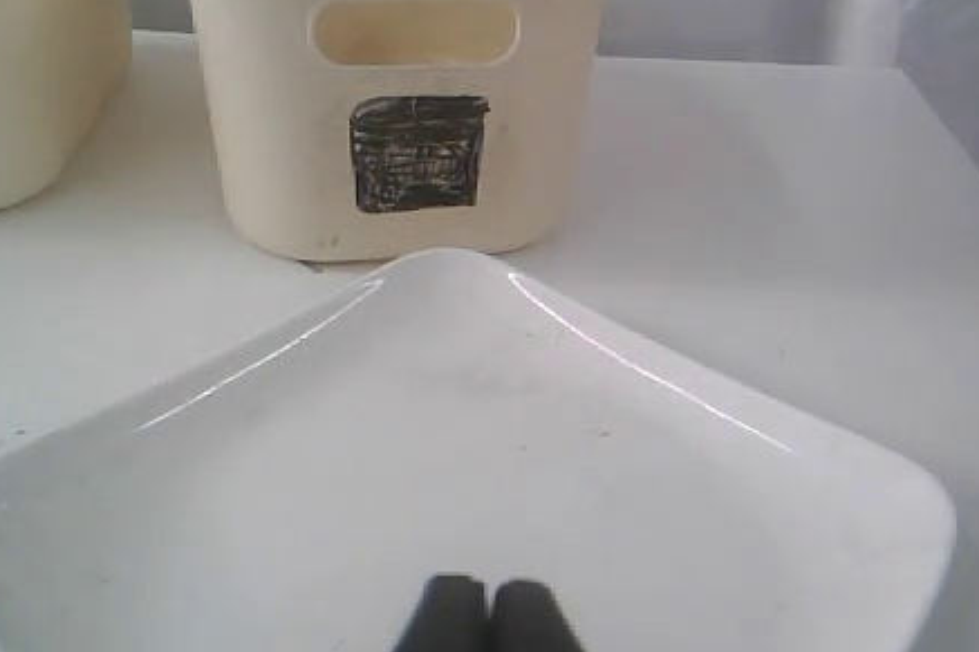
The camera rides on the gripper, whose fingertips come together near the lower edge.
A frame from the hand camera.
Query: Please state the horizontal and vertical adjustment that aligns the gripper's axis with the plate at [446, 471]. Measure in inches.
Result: Left: 0.4in / down: 4.0in
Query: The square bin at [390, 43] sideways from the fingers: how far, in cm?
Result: Left: 4.0cm
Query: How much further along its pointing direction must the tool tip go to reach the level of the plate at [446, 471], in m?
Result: Approx. 0.249m
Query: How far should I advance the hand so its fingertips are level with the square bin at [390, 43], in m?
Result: Approx. 0.431m
